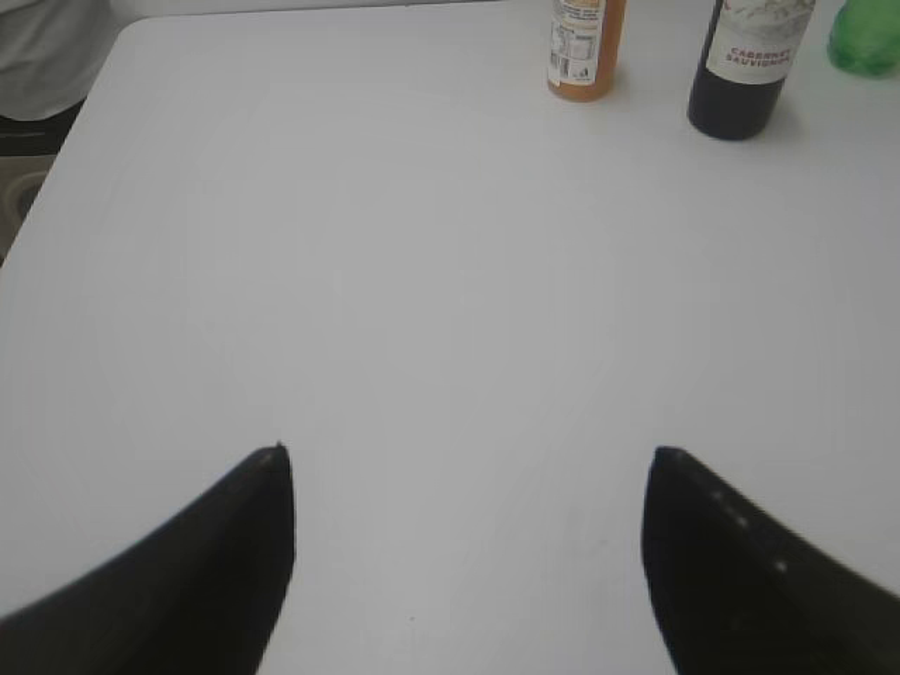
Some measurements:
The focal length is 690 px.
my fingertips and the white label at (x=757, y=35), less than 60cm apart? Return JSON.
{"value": true}

